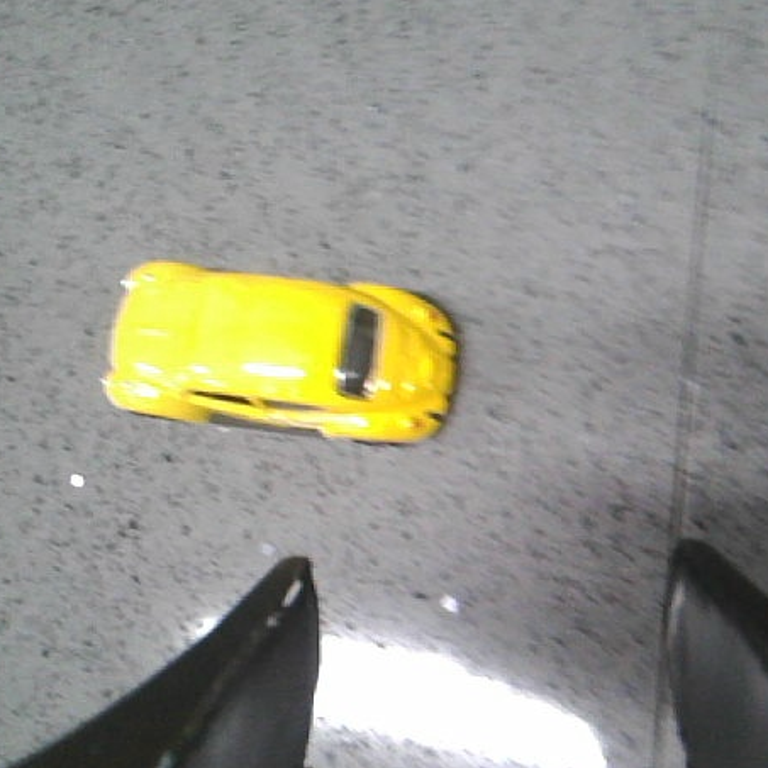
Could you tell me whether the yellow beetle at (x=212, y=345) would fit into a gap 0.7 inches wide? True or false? False
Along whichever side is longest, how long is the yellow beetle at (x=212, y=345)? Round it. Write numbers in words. Four inches
